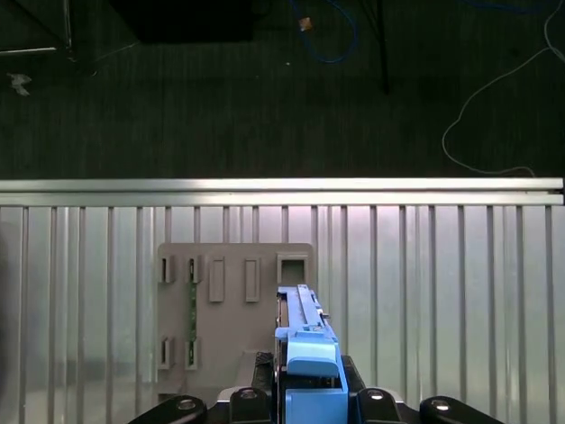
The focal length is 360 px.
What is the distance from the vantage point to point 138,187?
0.485m

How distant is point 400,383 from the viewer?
0.474 m

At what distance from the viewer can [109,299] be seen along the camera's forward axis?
48.0 centimetres

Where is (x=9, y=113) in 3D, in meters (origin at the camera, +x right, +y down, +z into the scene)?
(-1.017, -0.366, 1.318)

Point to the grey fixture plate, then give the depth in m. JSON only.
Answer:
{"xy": [233, 303], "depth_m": 0.467}

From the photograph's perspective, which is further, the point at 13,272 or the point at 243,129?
the point at 243,129

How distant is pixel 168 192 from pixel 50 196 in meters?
0.164

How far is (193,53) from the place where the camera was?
4.341 ft

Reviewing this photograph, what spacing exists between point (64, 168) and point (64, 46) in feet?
1.378

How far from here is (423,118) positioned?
51.54 inches

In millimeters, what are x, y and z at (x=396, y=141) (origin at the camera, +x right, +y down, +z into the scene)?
(419, -257, 1305)

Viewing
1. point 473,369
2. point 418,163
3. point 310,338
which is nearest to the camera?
point 310,338

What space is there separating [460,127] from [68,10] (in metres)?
1.482

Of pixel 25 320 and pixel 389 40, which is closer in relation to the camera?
pixel 25 320

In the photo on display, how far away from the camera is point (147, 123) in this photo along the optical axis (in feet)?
4.309

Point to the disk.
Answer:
(303, 325)

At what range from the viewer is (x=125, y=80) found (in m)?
1.322

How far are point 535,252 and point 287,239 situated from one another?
13.33 inches

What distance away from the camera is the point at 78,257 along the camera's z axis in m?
0.483
